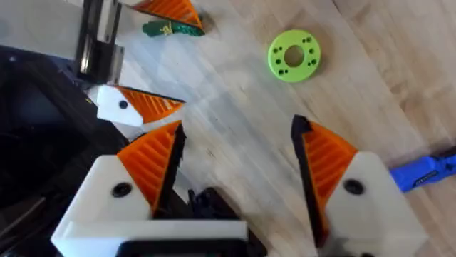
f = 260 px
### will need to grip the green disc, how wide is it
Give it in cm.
9.0 cm

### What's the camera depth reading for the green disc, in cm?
44.5 cm

